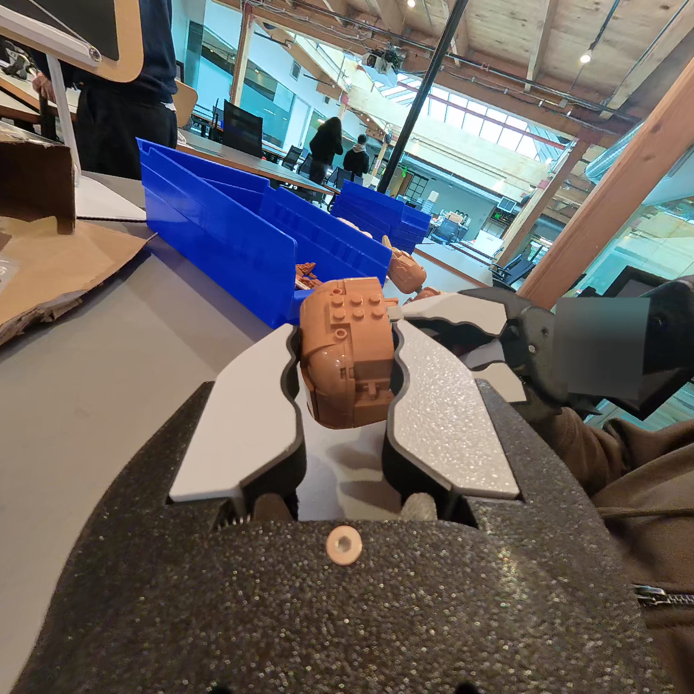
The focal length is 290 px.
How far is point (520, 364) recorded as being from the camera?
20.7cm

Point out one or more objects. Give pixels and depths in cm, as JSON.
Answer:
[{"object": "grey table", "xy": [112, 356], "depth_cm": 20.7}, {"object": "long blue bin", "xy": [225, 240], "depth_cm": 31.6}, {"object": "rounded brown brick model", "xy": [345, 353], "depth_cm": 11.4}, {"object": "open cardboard box", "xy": [37, 180], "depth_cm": 29.0}]

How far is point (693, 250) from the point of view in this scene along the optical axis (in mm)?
2934

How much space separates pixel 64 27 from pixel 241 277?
14.47 inches

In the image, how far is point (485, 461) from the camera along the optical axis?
2.67 inches

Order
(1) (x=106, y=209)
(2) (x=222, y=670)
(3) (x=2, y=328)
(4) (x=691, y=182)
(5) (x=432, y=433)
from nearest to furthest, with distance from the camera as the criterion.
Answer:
(2) (x=222, y=670) → (5) (x=432, y=433) → (3) (x=2, y=328) → (1) (x=106, y=209) → (4) (x=691, y=182)

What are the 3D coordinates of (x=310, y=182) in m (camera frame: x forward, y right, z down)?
(2.980, -0.372, -1.685)

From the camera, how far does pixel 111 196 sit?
43.4 centimetres

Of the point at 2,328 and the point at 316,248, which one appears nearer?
the point at 2,328

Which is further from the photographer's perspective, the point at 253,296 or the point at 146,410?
the point at 253,296

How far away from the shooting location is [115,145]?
976mm

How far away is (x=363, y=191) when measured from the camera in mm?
1008

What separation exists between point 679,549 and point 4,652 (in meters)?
0.345

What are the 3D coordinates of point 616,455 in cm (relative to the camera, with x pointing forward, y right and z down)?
(32.8, 30.4, 12.2)

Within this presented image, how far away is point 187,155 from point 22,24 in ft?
0.567

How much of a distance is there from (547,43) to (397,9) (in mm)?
2449

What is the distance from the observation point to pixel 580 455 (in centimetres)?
30.9

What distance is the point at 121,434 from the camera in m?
0.167
